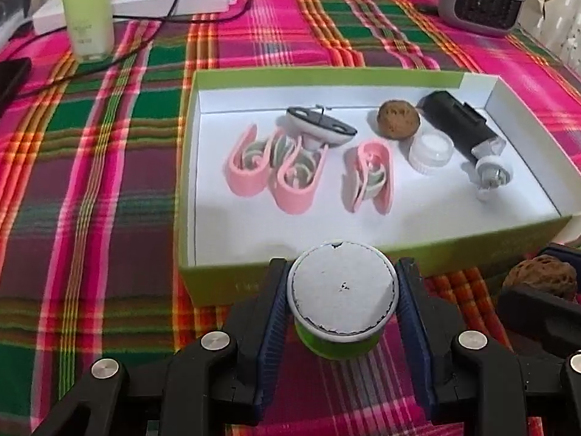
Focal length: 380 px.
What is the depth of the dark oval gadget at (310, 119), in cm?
23.9
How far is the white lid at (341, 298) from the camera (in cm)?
11.0
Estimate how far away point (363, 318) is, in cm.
10.1
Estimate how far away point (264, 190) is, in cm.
20.9
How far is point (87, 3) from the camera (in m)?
0.245
